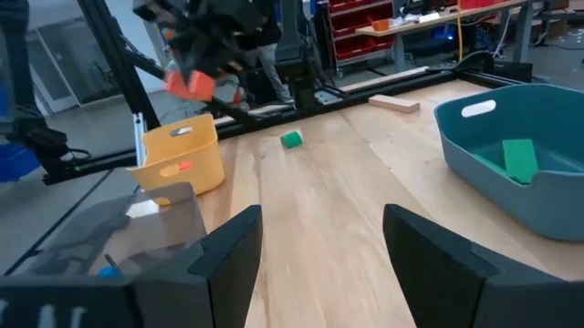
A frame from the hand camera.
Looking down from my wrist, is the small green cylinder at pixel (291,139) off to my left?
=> yes
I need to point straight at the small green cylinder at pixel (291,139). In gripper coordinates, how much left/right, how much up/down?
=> 1.4 centimeters left, then 9.4 centimeters down
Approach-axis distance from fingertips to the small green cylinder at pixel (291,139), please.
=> 43.7 centimeters
